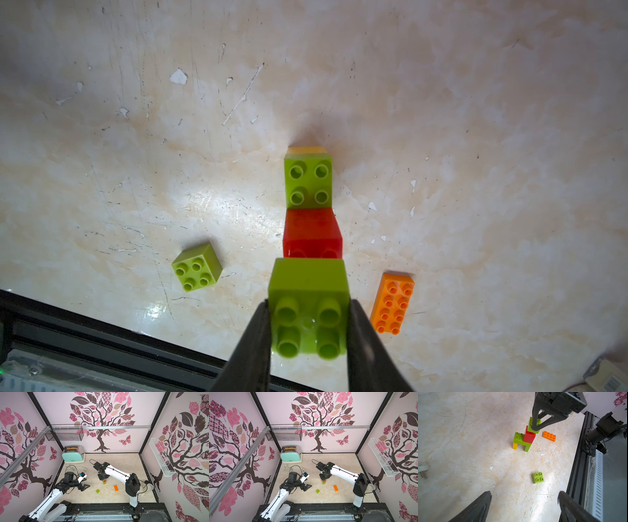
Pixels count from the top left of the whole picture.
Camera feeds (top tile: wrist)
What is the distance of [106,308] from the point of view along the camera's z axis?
9.36 inches

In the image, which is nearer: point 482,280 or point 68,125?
point 68,125

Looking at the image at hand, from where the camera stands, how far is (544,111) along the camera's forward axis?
19.6cm

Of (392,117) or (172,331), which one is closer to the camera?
(392,117)

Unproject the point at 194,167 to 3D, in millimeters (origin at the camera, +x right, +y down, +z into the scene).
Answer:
(-101, -17, 200)

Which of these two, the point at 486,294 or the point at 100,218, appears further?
the point at 486,294

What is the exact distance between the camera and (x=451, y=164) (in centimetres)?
20.7

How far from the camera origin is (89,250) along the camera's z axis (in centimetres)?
21.9

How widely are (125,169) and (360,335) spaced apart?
9.01 inches

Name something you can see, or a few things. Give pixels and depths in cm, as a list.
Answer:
- small green brick [307,278]: 9.0 cm

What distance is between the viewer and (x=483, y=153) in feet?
0.673

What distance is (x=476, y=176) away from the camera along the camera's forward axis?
0.691 ft

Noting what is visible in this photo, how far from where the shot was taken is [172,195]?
0.676 ft

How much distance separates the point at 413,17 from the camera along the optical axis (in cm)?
17.3

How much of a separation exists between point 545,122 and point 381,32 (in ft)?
0.558

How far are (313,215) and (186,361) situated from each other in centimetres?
25.5

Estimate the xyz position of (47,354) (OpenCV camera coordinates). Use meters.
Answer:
(-0.293, 0.177, 0.250)

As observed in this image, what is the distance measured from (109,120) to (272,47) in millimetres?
150
